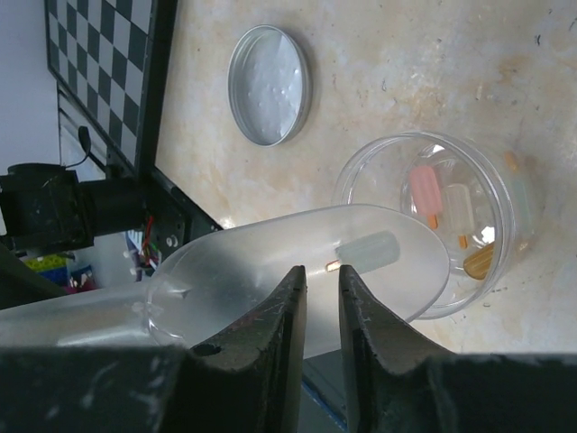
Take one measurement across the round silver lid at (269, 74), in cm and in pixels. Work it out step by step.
Actual span ≈ 8.6 cm
Edges: (269, 25), (269, 145)
Span in pixels = 145 − 25 = 120 px
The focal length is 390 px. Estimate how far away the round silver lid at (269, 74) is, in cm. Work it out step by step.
Depth = focal length × actual span ÷ span in pixels = 390 × 8.6 ÷ 120 = 27.9 cm
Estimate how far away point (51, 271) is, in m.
0.72
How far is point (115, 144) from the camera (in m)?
0.46
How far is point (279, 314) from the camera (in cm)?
9.5
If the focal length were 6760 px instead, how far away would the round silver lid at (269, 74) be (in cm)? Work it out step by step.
Depth = focal length × actual span ÷ span in pixels = 6760 × 8.6 ÷ 120 = 484.5 cm
